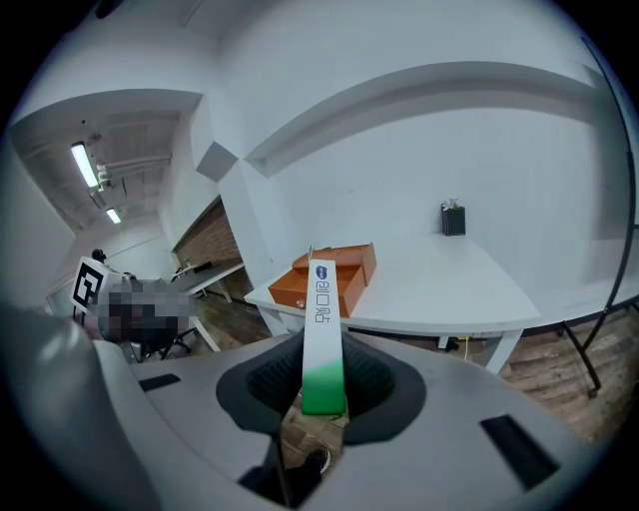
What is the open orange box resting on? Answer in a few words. On the white table
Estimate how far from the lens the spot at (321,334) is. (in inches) 4 in
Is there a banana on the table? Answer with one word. No
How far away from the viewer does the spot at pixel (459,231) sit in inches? 23 in
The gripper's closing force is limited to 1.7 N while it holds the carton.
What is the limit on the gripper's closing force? The gripper's closing force is limited to 1.7 N.
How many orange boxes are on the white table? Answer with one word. One
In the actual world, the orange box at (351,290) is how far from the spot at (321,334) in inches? 10 in
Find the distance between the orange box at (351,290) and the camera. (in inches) 14 in
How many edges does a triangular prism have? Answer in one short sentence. A triangular prism has nine edges.
